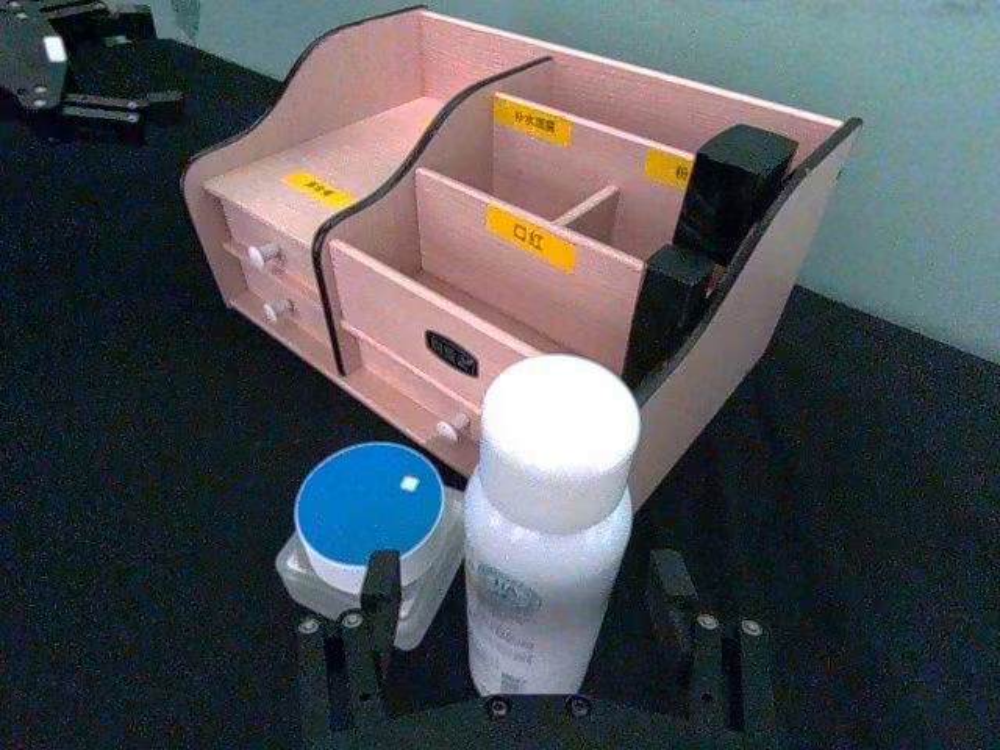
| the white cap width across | 1.3 inches |
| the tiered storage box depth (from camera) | 10.8 inches |
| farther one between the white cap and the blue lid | The blue lid |
